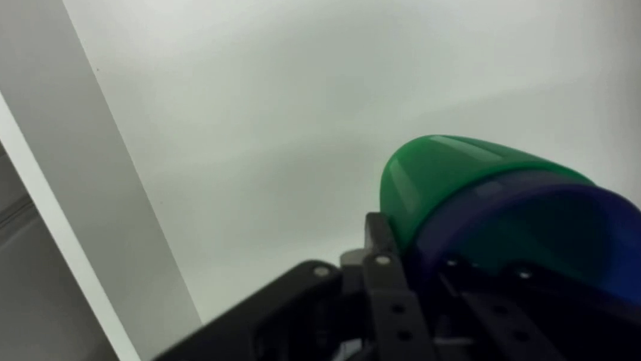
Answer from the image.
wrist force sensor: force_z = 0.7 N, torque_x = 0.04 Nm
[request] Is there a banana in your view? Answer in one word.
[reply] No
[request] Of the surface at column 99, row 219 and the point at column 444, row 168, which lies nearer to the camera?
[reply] The point at column 444, row 168.
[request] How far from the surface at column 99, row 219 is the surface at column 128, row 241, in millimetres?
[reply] 36 millimeters.
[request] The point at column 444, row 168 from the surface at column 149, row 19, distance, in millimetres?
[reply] 240 millimeters.
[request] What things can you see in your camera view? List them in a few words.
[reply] Green and blue cup-shaped item, black gripper, white surface
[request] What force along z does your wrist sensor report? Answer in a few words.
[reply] 0.7 N
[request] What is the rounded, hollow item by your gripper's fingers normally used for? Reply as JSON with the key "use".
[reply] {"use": "holding drinks"}
